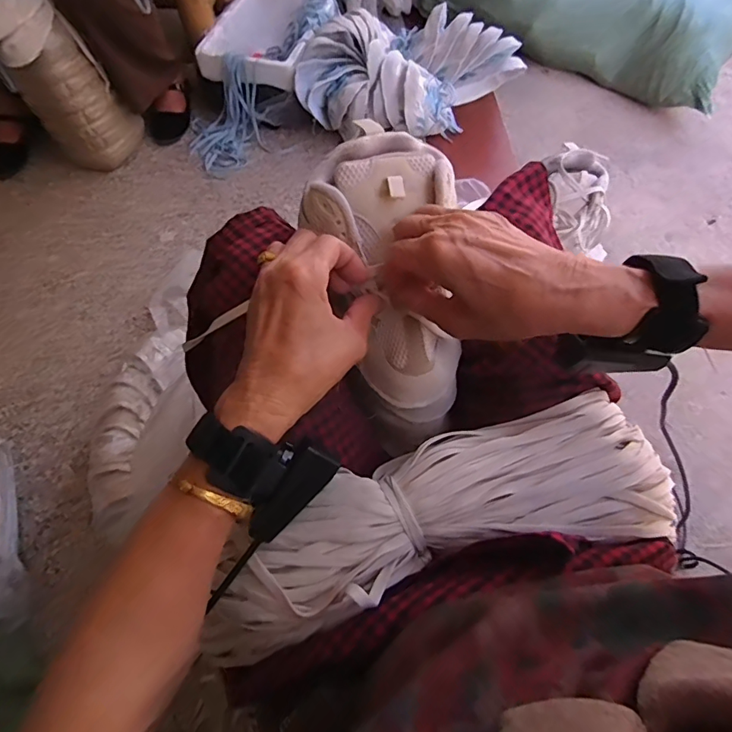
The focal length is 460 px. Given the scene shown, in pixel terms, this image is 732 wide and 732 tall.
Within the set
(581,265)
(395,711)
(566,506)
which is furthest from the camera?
(566,506)

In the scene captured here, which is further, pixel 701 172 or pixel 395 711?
pixel 701 172

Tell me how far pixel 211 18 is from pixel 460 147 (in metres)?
0.695

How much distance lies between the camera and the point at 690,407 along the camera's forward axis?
2.871 feet

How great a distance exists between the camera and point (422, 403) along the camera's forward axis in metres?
0.370

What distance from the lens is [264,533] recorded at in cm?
29.9

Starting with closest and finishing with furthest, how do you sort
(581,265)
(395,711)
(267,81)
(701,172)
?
(395,711) < (581,265) < (267,81) < (701,172)

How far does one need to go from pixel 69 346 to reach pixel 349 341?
850mm

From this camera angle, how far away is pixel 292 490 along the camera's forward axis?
30.3cm

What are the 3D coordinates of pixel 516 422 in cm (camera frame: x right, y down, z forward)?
(11.9, 4.5, 36.2)

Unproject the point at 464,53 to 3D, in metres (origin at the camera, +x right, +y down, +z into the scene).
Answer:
(0.238, -0.752, 1.105)

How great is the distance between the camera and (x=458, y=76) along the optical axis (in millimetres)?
1151

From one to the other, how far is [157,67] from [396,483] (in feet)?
3.836

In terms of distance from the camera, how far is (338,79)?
1087 mm

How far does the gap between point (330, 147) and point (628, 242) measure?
75.6cm

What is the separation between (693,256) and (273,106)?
3.566ft

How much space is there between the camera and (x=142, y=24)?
958 millimetres

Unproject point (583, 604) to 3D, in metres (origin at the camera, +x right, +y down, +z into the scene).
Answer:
(0.111, 0.122, 0.235)

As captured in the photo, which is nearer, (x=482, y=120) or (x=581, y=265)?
(x=581, y=265)

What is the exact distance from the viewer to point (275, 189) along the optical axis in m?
1.107

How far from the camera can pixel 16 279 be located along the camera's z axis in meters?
0.997

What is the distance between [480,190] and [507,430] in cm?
82.4

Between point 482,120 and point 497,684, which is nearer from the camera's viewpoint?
point 497,684
